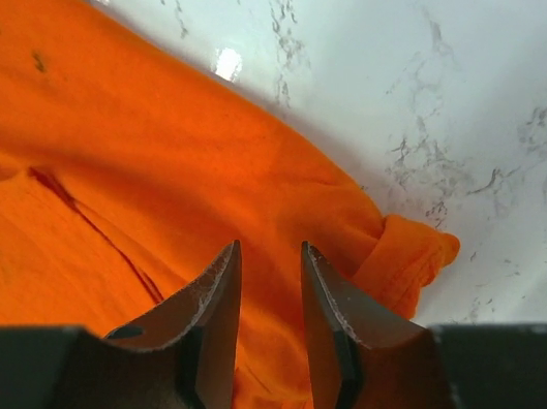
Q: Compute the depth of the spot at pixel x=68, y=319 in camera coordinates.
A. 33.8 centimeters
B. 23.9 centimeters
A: B
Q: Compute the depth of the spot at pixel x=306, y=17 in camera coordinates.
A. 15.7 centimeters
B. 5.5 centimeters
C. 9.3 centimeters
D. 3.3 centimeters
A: A
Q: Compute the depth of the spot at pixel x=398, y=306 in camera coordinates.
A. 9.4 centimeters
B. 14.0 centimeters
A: B
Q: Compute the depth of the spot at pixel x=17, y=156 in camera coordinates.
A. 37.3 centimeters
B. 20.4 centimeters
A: B
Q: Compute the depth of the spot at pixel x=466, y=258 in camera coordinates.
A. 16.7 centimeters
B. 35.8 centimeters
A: A
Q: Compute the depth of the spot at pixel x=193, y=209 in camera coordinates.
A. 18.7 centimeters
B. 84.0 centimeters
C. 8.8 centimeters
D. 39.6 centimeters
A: A
